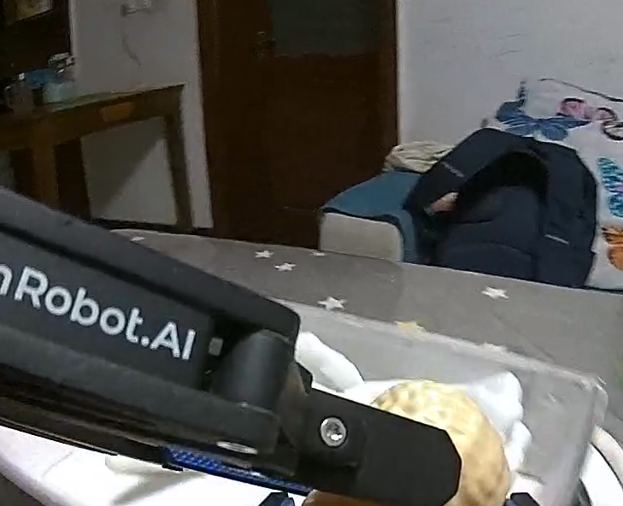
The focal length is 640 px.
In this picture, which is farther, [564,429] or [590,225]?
[590,225]

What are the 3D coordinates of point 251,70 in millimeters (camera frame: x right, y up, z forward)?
(-263, 772, 2609)

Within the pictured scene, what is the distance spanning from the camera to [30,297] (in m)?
0.07

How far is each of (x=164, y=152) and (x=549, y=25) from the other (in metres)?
1.68

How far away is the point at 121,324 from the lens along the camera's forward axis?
0.07 m

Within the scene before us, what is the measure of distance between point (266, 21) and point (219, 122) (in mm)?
485

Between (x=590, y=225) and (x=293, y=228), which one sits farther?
(x=293, y=228)

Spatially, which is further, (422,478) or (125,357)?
(422,478)

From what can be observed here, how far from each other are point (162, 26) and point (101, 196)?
91.7 centimetres

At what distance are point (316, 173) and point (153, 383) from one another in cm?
255.8

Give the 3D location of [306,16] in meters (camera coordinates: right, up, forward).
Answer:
(-0.042, 0.957, 2.453)

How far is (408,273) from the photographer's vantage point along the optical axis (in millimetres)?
620

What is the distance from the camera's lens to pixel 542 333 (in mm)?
480

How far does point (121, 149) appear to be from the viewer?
9.376 ft

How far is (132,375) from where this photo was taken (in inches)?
2.85

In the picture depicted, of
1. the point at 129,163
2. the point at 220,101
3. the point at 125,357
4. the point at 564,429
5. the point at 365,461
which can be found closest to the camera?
the point at 125,357

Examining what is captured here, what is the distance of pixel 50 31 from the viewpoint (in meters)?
3.02

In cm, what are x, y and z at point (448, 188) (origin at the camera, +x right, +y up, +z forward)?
(26.8, 13.2, 124.5)

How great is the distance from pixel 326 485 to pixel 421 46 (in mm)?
2098

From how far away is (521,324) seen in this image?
0.50 meters

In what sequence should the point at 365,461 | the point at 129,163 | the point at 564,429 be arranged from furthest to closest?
the point at 129,163 → the point at 564,429 → the point at 365,461

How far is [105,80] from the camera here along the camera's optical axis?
279.3 cm

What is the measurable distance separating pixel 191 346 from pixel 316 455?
0.04 meters
